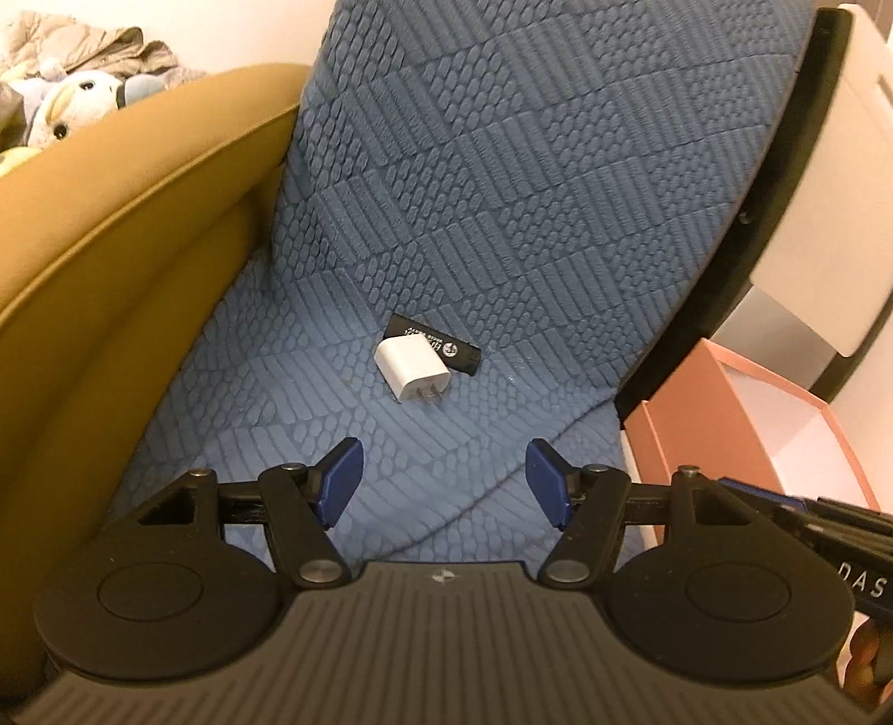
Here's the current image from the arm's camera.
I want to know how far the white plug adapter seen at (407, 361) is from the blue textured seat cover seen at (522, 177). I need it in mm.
165
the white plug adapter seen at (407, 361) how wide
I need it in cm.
4
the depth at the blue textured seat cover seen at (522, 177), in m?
0.29
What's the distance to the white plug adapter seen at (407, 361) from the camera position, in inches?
12
